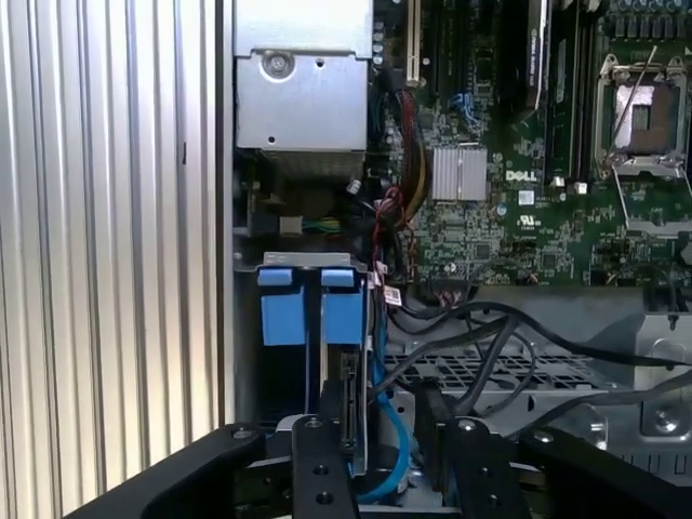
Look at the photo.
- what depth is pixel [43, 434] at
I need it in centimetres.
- It's roughly 36.6 centimetres from the lens.
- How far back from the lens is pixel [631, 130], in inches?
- It's roughly 14.0 inches from the lens.
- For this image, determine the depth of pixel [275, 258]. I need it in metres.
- Its depth is about 0.219 metres.
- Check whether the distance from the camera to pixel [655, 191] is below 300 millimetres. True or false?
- false
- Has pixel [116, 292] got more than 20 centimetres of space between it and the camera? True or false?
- true
